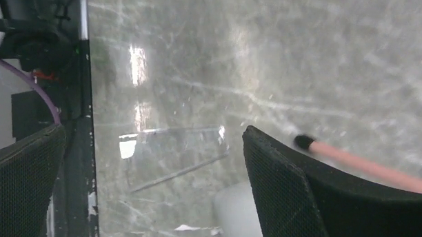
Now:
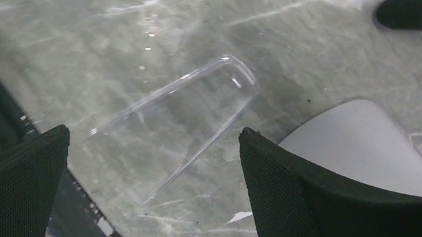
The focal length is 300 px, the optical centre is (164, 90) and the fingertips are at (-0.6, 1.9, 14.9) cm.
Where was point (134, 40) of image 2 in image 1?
[179, 97]
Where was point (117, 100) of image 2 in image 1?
[151, 123]
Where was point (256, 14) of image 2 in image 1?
[243, 115]
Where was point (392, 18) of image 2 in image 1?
[300, 142]
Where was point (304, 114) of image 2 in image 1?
[245, 176]
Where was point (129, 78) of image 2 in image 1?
[165, 115]
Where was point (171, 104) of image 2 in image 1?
[179, 138]
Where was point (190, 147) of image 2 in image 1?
[176, 168]
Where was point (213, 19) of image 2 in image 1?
[222, 106]
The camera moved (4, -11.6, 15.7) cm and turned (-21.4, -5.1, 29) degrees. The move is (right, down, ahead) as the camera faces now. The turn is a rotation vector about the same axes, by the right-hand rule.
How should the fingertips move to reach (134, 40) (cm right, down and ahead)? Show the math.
Same point in image 1: (179, 97)
Lens distortion: small
Corrected for the turn = (179, 97) rotated by (21.4, 5.1, -29) degrees = (179, -31)
Parallax in y = -31 − 40 = -71 px
Pixels from centre = -31 − 90 = -121 px
Depth = (focal length × move down − pixels from centre × move ahead) / parallax = (300 × (-11.6) − (-121) × 15.7) / (-71) = (-3480 − (-1899.7)) / (-71) = -1580.3 / (-71) = 22.3 cm
Right of the camera = (x − centre x) × depth / focal length = (134 − 164) × 22.3 / 300 = -2.2 cm
Down from the camera = (y − centre y) × depth / focal length = (40 − 90) × 22.3 / 300 = -3.7 cm
From the fingertips = (right, down, depth) − fingertips = (-2.2, -3.7, 22.3) − (-0.6, 1.9, 14.9) = (-1.6, -5.6, 7.4) cm
Is that point where the fingertips would close? no
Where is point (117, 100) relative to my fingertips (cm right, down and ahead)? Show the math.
Same point in image 1: (151, 123)
Lens distortion: small
Corrected for the turn = (151, 123) rotated by (21.4, 5.1, -29) degrees = (166, 9)
Parallax in y = 9 − 100 = -91 px
Pixels from centre = 9 − 90 = -81 px
Depth = (focal length × move down − pixels from centre × move ahead) / parallax = (300 × (-11.6) − (-81) × 15.7) / (-91) = (-3480 − (-1271.7)) / (-91) = -2208.3 / (-91) = 24.3 cm
Right of the camera = (x − centre x) × depth / focal length = (117 − 164) × 24.3 / 300 = -3.8 cm
Down from the camera = (y − centre y) × depth / focal length = (100 − 90) × 24.3 / 300 = 0.8 cm
From the fingertips = (right, down, depth) − fingertips = (-3.8, 0.8, 24.3) − (-0.6, 1.9, 14.9) = (-3.2, -1.1, 9.4) cm
Is that point where the fingertips would close? no
